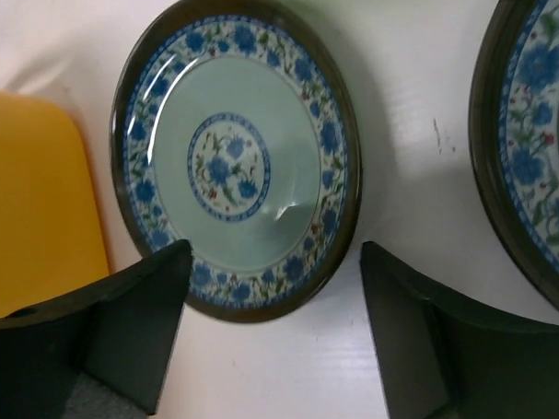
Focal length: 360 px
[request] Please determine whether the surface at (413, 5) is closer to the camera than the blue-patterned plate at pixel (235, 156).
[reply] Yep.
